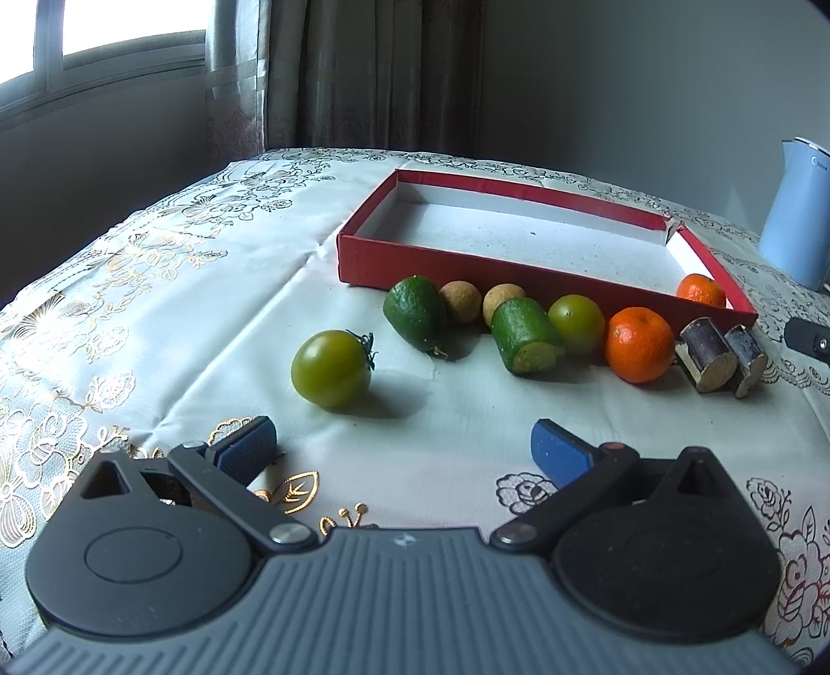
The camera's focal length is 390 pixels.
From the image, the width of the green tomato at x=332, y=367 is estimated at 1.3 inches.
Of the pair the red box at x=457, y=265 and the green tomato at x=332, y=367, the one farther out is the red box.
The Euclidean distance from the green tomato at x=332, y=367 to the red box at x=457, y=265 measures 4.1 inches.
